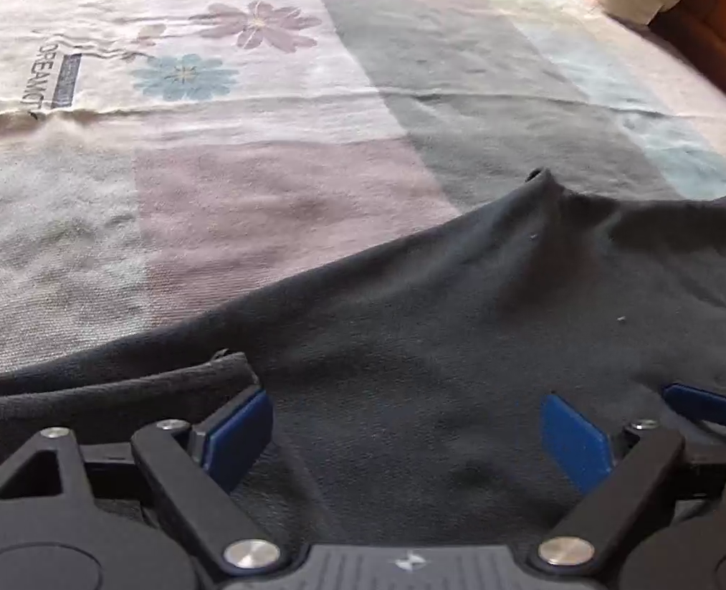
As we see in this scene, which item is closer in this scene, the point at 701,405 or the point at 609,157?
the point at 701,405

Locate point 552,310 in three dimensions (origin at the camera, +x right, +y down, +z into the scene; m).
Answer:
(0.095, 0.008, 0.257)

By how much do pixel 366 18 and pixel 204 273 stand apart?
339mm

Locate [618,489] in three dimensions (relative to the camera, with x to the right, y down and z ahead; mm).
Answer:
(40, 31, 74)

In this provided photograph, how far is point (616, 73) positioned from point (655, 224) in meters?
0.348

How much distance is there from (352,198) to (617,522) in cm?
24.0

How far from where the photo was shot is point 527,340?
0.239 m

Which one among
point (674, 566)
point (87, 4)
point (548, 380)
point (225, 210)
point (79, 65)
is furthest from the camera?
point (87, 4)

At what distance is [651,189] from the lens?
1.290 feet

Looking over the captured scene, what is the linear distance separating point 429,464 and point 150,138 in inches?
8.91

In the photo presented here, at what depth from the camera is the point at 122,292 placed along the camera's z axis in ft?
0.691

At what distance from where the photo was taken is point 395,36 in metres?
0.440

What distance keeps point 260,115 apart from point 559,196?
192mm

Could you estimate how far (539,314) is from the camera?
0.826 ft

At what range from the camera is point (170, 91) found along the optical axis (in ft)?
1.016

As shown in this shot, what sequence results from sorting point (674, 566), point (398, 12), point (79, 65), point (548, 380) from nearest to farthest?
1. point (674, 566)
2. point (548, 380)
3. point (79, 65)
4. point (398, 12)

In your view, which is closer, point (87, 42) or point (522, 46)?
point (87, 42)

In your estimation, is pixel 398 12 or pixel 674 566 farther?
pixel 398 12

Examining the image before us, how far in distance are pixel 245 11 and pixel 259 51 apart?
78 millimetres

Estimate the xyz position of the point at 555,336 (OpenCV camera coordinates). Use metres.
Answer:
(0.092, 0.021, 0.247)

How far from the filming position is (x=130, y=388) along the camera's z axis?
0.161 meters

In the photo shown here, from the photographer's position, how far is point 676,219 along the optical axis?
0.341 metres

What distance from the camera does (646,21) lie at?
76.1cm
